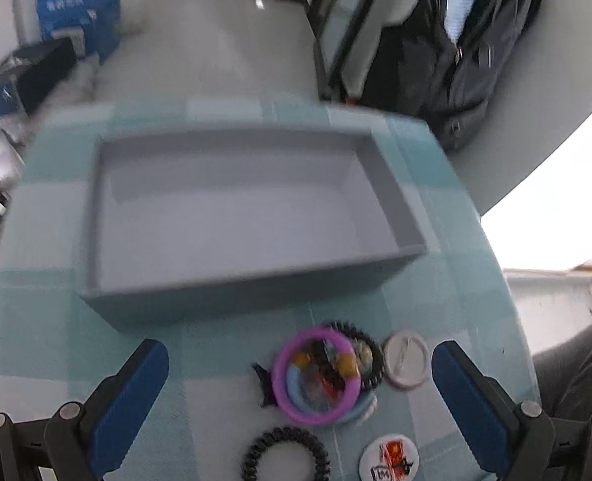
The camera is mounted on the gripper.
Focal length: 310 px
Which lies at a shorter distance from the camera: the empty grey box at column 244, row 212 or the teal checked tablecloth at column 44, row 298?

teal checked tablecloth

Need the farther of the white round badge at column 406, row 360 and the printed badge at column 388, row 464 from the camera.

white round badge

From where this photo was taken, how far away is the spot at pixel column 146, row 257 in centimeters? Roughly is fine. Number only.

18

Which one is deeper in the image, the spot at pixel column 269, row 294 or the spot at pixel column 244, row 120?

spot at pixel column 244, row 120

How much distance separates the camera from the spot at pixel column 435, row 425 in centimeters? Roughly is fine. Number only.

17

